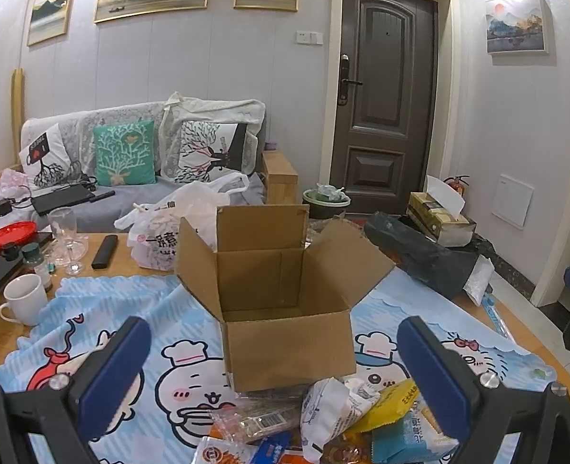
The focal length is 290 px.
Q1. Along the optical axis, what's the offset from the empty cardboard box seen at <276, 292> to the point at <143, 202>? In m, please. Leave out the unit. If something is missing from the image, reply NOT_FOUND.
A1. 0.80

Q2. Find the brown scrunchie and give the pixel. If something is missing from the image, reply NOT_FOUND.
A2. NOT_FOUND

